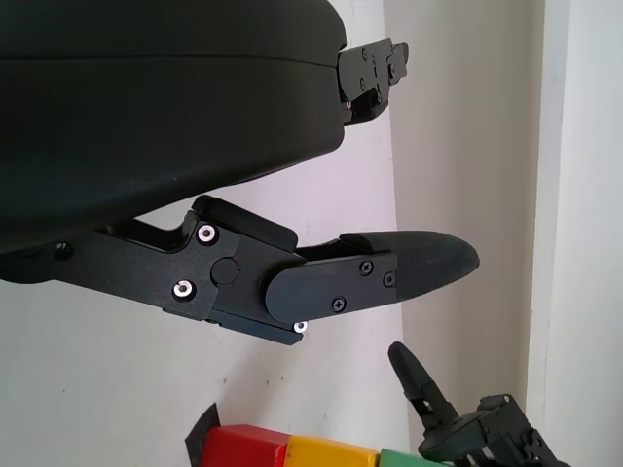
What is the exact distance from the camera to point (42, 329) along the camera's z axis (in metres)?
0.140

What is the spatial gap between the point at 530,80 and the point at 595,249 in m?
0.251

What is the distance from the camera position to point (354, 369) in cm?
41.1

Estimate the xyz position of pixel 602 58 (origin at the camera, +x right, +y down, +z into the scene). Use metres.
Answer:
(0.324, -0.190, 0.421)

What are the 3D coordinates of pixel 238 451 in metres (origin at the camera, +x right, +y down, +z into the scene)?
(-0.039, 0.123, 0.210)

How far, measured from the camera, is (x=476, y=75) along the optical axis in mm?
403

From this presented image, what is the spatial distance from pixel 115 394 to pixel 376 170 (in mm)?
341

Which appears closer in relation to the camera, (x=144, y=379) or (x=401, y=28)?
(x=144, y=379)

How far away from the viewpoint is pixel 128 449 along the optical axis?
17.3 cm

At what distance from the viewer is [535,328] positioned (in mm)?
448

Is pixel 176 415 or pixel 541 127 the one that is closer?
pixel 176 415

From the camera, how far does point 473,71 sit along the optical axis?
0.404 meters

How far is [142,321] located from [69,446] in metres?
0.054

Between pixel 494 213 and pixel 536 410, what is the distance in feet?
0.876

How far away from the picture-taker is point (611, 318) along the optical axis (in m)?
0.508

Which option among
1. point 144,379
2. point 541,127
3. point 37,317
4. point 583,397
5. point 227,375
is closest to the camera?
point 37,317

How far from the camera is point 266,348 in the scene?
27.0 centimetres

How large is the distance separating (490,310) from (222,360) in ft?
1.226

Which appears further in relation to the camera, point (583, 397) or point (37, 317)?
point (583, 397)

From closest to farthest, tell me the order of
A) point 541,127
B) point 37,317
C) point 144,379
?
point 37,317 → point 144,379 → point 541,127

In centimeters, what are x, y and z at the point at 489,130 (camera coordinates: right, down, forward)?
(19.5, -10.8, 41.5)

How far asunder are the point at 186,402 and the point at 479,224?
0.376 metres

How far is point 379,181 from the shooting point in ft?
1.452
